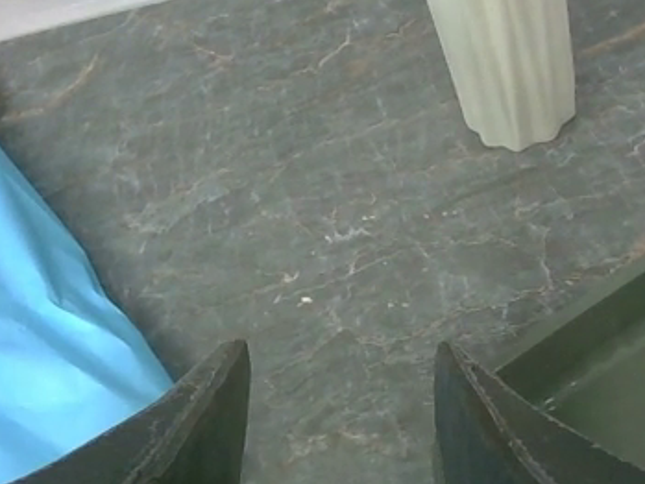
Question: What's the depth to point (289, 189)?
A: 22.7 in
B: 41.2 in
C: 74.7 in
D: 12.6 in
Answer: A

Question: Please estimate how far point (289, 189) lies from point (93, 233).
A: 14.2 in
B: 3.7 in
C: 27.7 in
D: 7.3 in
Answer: D

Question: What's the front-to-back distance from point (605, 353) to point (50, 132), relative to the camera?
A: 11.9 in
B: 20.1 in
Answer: A

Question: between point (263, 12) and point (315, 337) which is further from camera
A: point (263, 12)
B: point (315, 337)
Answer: A

